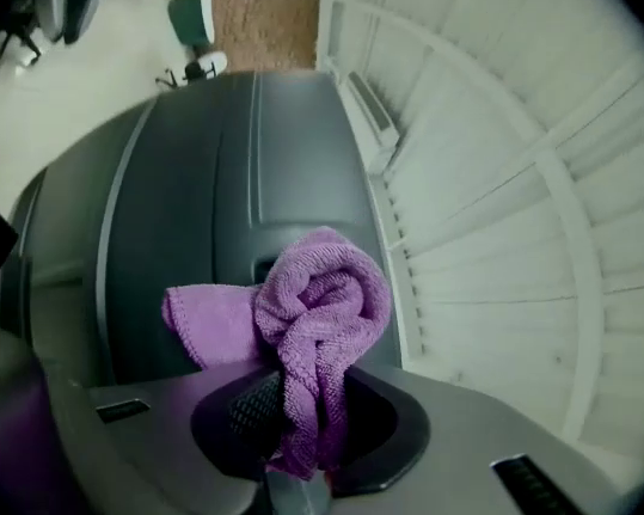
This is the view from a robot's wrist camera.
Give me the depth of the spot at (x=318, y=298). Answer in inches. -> 3.8 inches
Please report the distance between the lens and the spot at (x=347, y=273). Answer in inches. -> 3.9 inches
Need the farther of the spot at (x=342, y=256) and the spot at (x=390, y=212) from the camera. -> the spot at (x=390, y=212)
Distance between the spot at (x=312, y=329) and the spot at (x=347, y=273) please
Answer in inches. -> 1.4 inches
